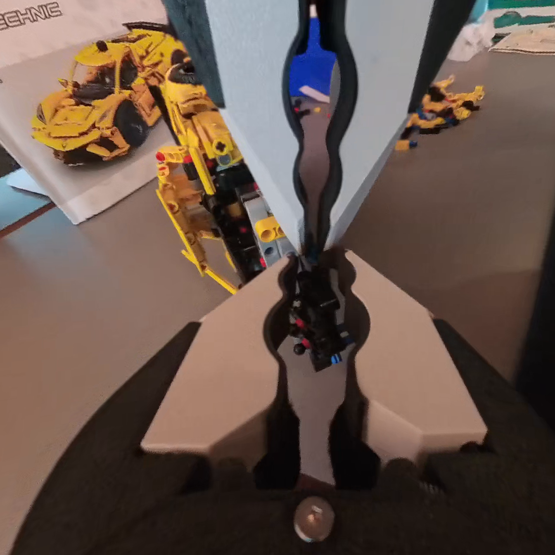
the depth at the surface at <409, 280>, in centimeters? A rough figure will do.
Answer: ~23 cm
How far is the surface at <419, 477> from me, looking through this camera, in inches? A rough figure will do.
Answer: ~2 in
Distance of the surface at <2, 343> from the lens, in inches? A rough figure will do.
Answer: ~11 in
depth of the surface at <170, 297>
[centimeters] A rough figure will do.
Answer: ~28 cm
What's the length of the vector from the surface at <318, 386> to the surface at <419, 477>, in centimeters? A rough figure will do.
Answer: ~14 cm
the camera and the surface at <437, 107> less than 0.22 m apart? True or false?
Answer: false
